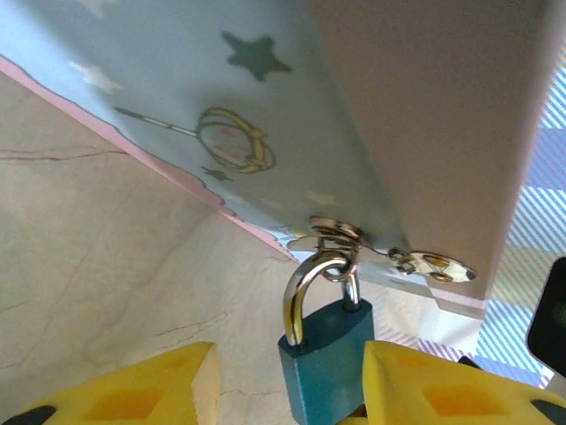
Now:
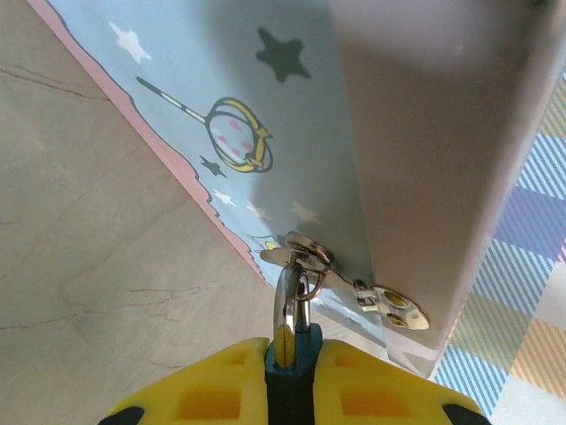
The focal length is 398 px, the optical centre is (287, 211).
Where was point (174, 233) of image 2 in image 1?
[186, 267]
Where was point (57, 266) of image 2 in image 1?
[76, 333]
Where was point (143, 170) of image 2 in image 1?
[139, 215]
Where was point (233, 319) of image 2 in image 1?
[267, 332]
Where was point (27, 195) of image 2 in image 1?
[28, 273]
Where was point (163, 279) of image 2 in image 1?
[186, 315]
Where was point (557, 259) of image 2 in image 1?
out of view
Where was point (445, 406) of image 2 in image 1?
on the gripper
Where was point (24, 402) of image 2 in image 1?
out of view
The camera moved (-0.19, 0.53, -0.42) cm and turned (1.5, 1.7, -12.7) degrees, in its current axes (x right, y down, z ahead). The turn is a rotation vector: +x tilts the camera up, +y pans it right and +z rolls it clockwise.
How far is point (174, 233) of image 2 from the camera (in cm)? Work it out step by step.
In image 1: (186, 267)
Lens distortion: small
Corrected for the turn = (186, 267) rotated by (-1.5, -1.7, 12.7) degrees = (162, 253)
Parallax in y = 253 - 233 = 20 px
Pixels from centre = 253 - 211 = 42 px
Depth = (focal length * move down - pixels from centre * move ahead) / parallax = (398 * 0.53 - 42 * (-0.42)) / 20 = (210.94 - (-17.64)) / 20 = 228.58 / 20 = 11.4 cm
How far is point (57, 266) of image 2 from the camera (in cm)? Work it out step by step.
In image 1: (76, 333)
Lens distortion: small
Corrected for the turn = (76, 333) rotated by (-1.5, -1.7, 12.7) degrees = (36, 295)
Parallax in y = 295 - 266 = 29 px
Pixels from centre = 295 - 211 = 84 px
Depth = (focal length * move down - pixels from centre * move ahead) / parallax = (398 * 0.53 - 84 * (-0.42)) / 29 = (210.94 - (-35.28)) / 29 = 246.22 / 29 = 8.5 cm
